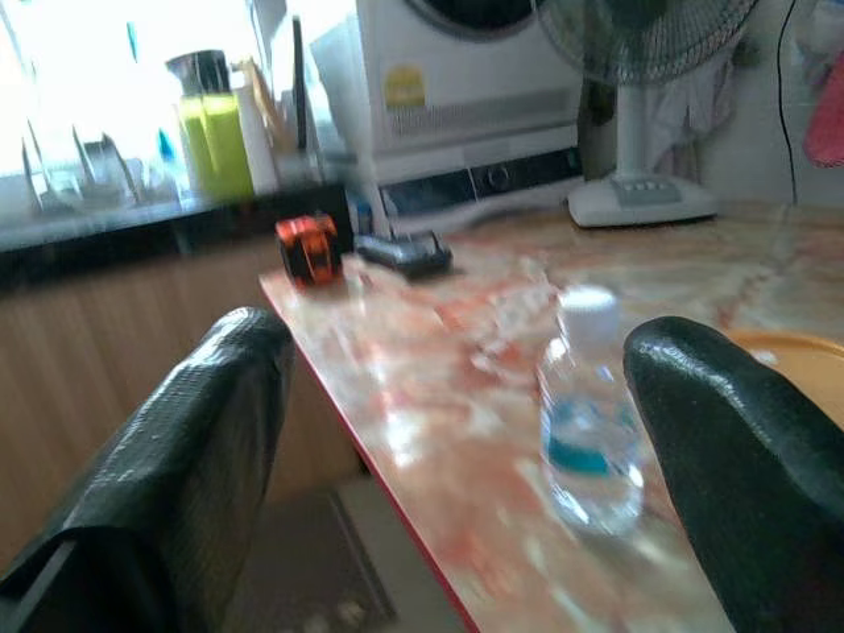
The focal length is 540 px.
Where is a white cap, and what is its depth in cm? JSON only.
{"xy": [587, 309], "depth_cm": 27.0}
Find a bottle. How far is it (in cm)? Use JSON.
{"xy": [590, 418], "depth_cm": 27.9}
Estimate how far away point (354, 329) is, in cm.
63.1
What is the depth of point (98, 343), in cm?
110.9
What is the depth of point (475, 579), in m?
0.281
